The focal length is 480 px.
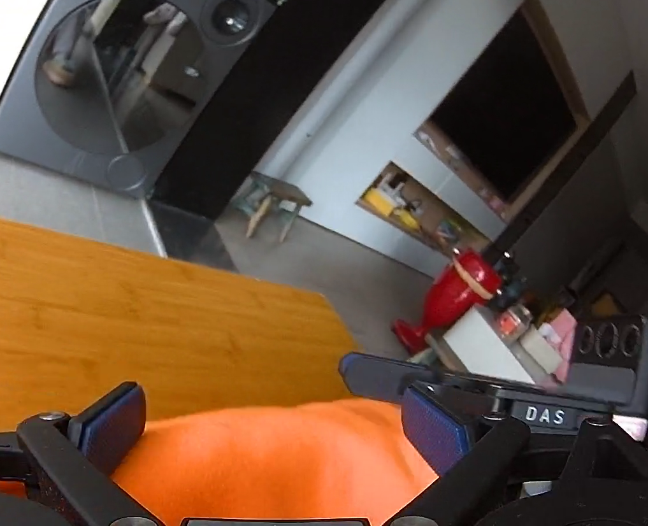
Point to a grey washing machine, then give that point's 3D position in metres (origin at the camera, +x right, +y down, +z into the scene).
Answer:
(131, 78), at (-0.566, -0.565, 1.270)

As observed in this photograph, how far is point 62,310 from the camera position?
0.924 ft

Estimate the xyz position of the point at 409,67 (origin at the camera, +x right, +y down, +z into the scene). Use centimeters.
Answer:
(46.3, -101.8, 231.1)

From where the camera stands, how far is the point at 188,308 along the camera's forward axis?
15.20 inches

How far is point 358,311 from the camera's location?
222.4 centimetres

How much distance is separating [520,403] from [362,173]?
2559 millimetres

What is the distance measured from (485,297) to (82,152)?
1714 mm

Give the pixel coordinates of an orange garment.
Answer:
(271,460)

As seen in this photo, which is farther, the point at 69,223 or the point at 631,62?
the point at 631,62

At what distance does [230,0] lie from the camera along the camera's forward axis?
126.0 cm

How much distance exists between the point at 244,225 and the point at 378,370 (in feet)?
5.99

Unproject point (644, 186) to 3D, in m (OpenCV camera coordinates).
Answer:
(4.118, -0.975, 4.991)

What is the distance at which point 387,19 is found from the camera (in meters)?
1.93

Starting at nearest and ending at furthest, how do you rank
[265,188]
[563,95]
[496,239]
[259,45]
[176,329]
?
[176,329] → [259,45] → [265,188] → [563,95] → [496,239]

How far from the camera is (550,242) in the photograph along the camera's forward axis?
467.4cm

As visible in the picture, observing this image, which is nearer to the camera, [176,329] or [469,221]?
[176,329]

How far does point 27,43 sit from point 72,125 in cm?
30.8

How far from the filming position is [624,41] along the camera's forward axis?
2.98 meters

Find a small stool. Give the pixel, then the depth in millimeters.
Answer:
(271,205), 2065 millimeters

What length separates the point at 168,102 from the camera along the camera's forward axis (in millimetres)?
1391
